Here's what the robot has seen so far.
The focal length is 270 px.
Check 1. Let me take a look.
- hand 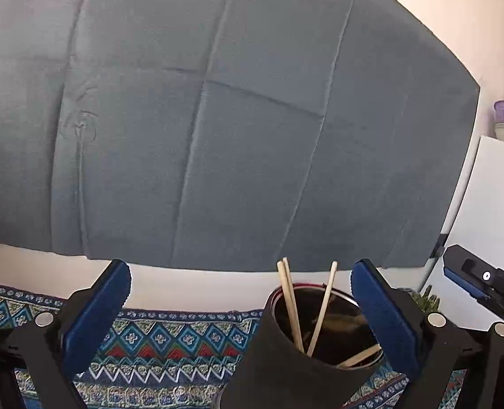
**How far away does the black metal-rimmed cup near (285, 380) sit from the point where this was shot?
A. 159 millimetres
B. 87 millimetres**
A

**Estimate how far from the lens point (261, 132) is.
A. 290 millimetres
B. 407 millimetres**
B

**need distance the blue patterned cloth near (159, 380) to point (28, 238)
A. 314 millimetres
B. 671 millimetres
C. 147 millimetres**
A

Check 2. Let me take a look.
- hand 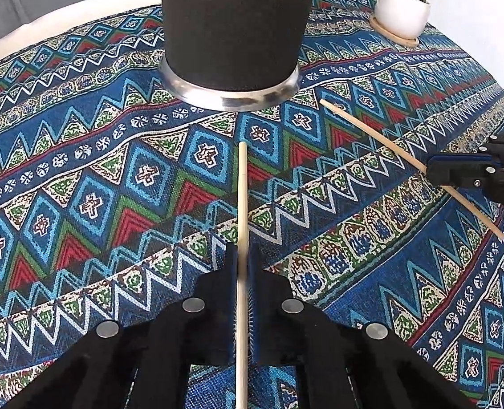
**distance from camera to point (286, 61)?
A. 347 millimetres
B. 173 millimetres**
B

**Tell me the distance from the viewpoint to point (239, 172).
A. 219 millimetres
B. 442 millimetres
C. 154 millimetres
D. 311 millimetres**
C

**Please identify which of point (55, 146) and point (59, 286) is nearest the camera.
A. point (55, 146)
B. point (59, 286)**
B

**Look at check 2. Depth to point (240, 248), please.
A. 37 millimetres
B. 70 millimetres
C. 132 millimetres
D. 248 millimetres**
C

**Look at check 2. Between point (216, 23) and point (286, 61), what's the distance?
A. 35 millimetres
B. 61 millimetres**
B

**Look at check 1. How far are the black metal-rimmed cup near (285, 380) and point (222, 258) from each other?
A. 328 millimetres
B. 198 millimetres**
A

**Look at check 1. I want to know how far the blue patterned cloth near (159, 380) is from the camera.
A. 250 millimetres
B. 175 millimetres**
A

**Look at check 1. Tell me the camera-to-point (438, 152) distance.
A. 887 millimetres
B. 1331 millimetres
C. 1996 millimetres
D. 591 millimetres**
D

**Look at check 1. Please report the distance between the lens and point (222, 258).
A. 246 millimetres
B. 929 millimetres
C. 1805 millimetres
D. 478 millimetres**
D

